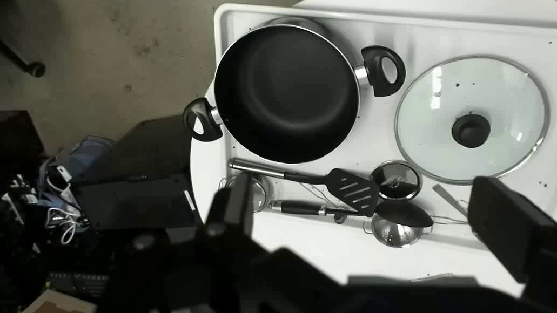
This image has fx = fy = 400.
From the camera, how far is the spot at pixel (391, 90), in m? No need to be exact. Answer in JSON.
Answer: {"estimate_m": 0.59}
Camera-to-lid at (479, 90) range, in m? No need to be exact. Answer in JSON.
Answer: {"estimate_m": 0.67}
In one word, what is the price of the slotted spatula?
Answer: Unknown
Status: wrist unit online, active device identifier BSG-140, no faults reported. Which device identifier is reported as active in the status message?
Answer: BSG-140
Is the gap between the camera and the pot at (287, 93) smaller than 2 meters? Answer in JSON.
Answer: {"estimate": true}
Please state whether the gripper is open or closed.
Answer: The gripper is open.
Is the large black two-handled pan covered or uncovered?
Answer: It is uncovered.
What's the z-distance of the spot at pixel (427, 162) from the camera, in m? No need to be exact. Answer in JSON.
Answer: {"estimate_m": 0.77}
